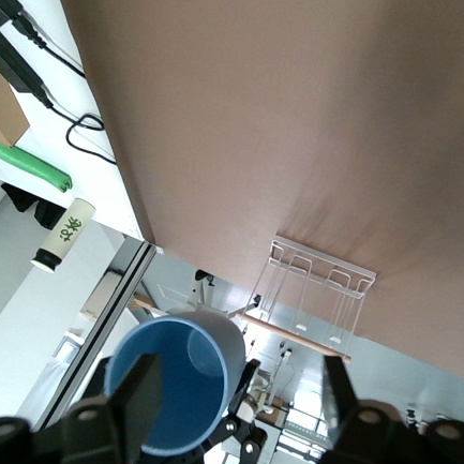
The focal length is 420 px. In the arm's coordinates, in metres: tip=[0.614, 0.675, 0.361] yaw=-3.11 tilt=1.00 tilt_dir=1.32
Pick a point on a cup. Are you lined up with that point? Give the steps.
Cup: pixel (177, 383)
Where the gripper would land if lowered straight down: above the image
Gap right in the image ≈ -0.059 m
Gap up in the image ≈ -0.143 m
Image right, in the arm's axes = (cos(yaw), sin(yaw)) = (cos(-3.11), sin(-3.11)) = (-1.000, -0.032)
Image up, in the arm's axes = (-sin(yaw), cos(yaw)) = (0.032, -1.000)
Move = gap right × image right + gap up × image up = -0.059 × (-1.000, -0.032) + (-0.143) × (0.032, -1.000) = (0.054, 0.145) m
Target = tip + move = (0.614, 0.675) + (0.054, 0.145) = (0.668, 0.820) m
Length of the move = √(0.054² + 0.145²) = 0.155 m
Lined up (within 0.02 m)? 0.155 ≥ 0.02, so no
